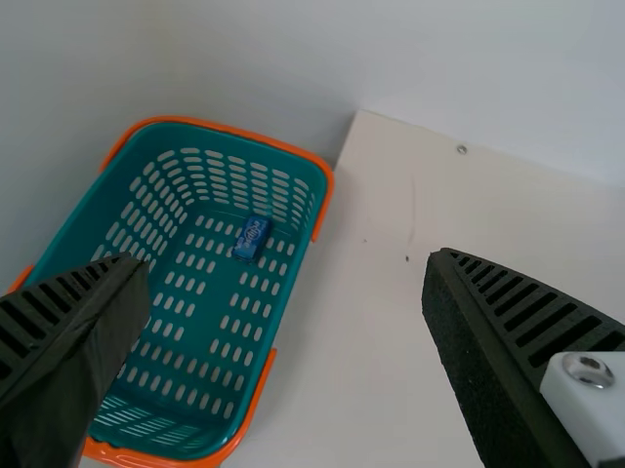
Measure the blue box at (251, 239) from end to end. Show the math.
Physical size ~ 8.0 cm
Opposite edges: (242, 259), (262, 217)
Size in pixels = sqrt((262 - 242)**2 + (259 - 217)**2) = 47 px
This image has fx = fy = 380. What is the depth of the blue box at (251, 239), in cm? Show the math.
Distance from the camera = focal length * physical size / size in pixels = 380 * 8.0 / 47 = 64.7 cm
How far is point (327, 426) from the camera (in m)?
0.396
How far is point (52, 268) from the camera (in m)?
0.402
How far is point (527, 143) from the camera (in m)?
0.547
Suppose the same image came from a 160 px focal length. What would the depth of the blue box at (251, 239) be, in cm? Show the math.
Distance from the camera = focal length * physical size / size in pixels = 160 * 8.0 / 47 = 27.2 cm
